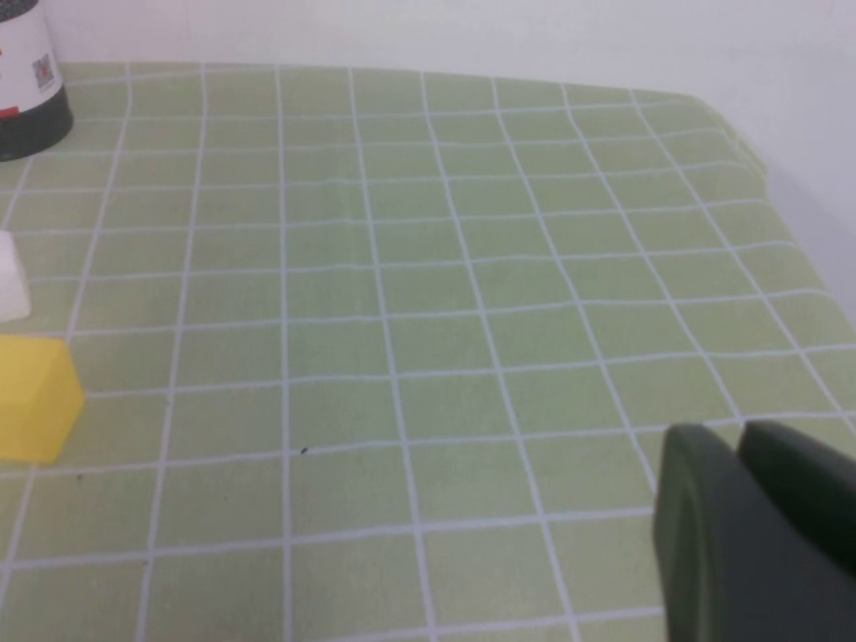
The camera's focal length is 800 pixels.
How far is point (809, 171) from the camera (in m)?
0.62
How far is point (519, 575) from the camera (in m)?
0.30
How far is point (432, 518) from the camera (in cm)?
31.3
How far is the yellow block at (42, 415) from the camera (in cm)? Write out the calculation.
Real size: about 4.8 cm
Edges: (42, 339), (42, 462)
Size in the image = 462 - 339 = 123 px
Depth = focal length * real size / size in the image = 800 * 4.8 / 123 = 31.2 cm
